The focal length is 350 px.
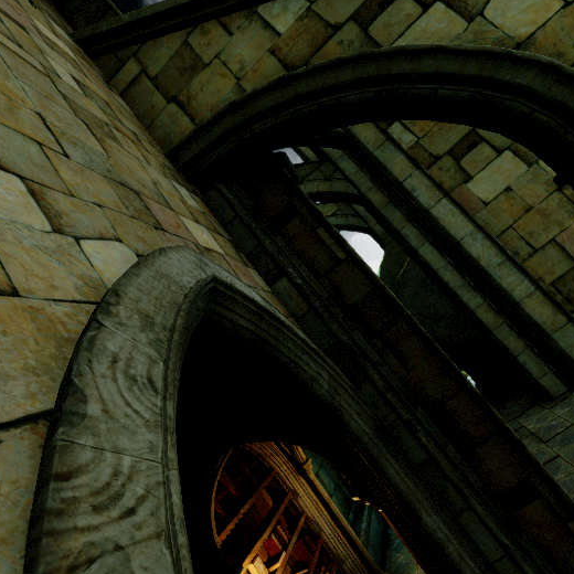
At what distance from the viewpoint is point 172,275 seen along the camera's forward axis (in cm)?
200

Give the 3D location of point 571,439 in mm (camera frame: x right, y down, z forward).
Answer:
(6545, 3537, 7961)

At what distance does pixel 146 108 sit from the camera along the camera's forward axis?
16.1ft

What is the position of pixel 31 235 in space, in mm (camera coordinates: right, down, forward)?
(-980, -193, 1367)

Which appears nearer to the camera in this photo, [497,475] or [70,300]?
[70,300]

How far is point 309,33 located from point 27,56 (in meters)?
2.95

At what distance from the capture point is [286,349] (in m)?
3.19

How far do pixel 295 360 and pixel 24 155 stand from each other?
240 centimetres

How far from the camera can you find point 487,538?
10.7 ft

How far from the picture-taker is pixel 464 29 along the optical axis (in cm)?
379

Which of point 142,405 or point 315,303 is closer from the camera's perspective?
point 142,405

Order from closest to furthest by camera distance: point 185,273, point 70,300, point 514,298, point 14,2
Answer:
point 70,300, point 185,273, point 14,2, point 514,298

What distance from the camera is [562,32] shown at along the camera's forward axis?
352cm

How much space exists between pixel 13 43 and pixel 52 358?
3.14 metres

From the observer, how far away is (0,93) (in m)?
2.04

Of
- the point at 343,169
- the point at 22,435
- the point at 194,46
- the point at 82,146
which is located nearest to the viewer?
the point at 22,435

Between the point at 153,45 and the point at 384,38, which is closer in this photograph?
the point at 384,38

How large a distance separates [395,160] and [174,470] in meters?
8.21

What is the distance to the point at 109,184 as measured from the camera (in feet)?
7.85

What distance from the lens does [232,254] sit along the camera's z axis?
384cm

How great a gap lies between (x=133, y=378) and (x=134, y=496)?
39 cm

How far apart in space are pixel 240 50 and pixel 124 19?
5.74 ft

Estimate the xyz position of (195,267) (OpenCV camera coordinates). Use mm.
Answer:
(-615, -124, 2389)
